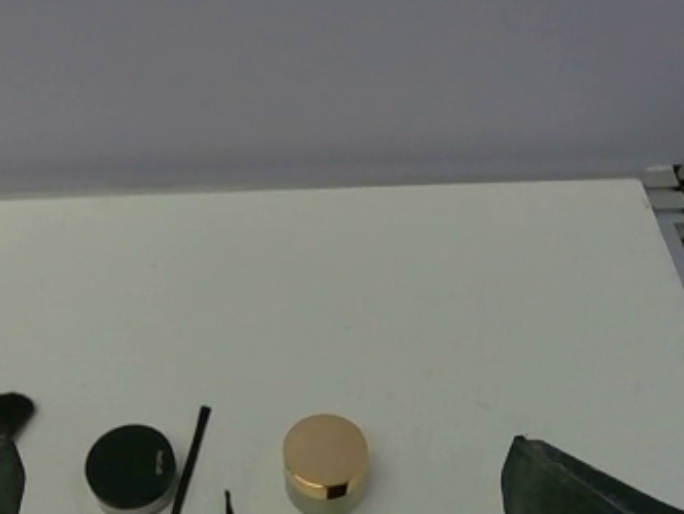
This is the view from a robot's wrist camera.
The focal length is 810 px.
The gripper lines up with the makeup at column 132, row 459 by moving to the left.
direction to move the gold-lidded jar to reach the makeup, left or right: left
